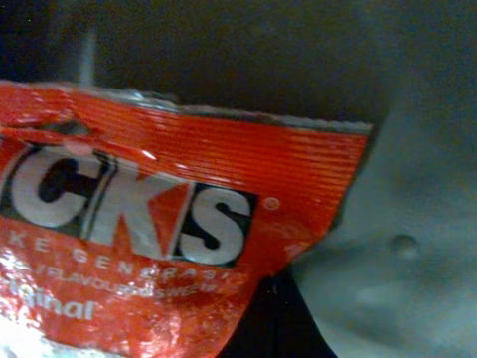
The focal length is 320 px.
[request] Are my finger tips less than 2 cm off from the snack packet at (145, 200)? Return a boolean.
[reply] false
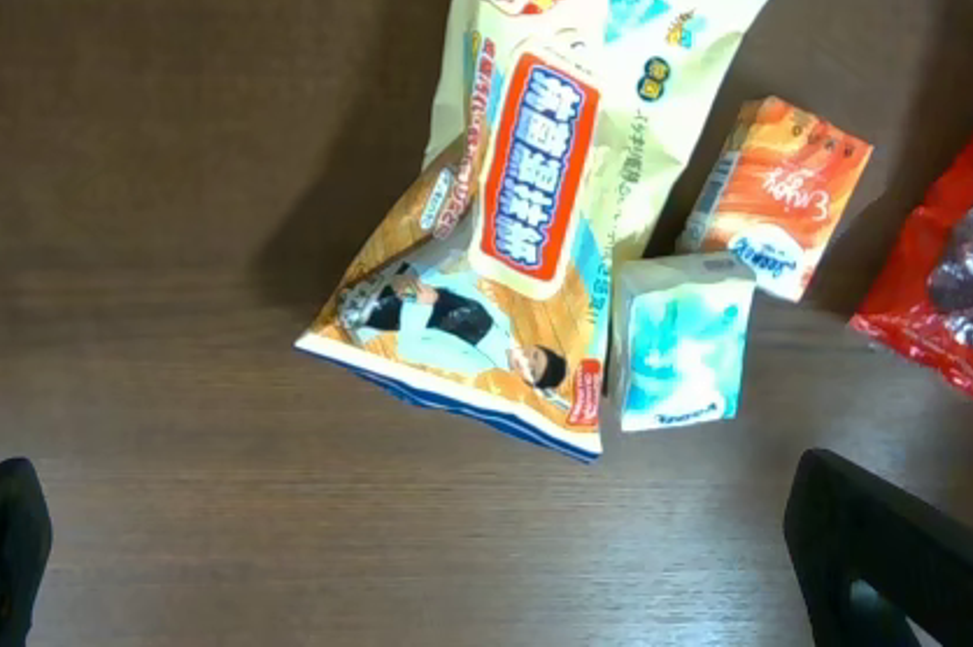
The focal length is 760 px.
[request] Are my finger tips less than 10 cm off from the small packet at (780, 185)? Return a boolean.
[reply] false
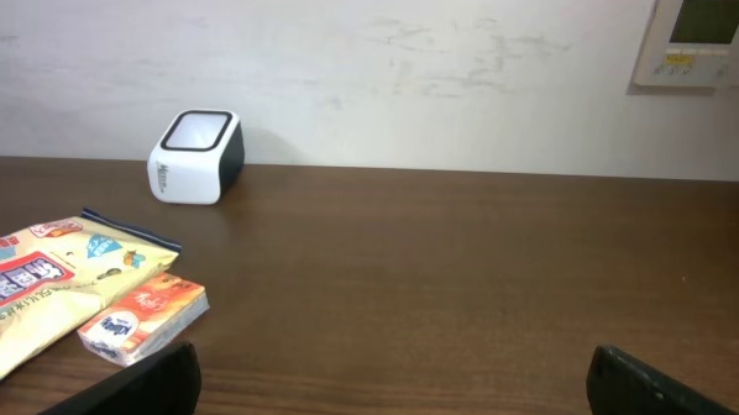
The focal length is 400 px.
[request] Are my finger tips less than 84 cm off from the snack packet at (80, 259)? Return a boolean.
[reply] true
